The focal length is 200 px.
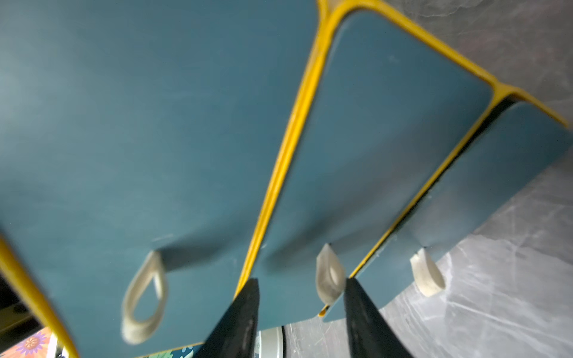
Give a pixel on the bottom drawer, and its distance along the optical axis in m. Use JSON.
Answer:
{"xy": [428, 272], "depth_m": 0.116}

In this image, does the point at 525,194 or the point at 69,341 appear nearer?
the point at 69,341

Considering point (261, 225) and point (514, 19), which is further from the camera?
point (514, 19)

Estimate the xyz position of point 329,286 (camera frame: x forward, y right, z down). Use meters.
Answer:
(0.091, 0.016, 0.047)

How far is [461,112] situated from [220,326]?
0.338 ft

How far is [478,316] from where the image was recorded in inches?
5.24

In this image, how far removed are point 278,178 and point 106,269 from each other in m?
0.07

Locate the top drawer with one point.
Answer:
(146, 297)

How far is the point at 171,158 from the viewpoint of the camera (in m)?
0.05

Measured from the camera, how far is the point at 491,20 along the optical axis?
14.8 cm

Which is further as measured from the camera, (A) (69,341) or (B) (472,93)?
(A) (69,341)

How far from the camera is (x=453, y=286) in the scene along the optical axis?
5.80 inches

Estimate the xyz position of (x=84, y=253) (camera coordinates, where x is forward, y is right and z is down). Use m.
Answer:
(0.064, -0.067, 0.024)

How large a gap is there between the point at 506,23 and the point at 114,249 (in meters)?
0.25

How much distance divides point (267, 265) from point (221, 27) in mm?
90

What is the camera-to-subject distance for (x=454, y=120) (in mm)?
69

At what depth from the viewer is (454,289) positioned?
0.15m

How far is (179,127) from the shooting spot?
0.05m

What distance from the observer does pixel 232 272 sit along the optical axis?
0.10m
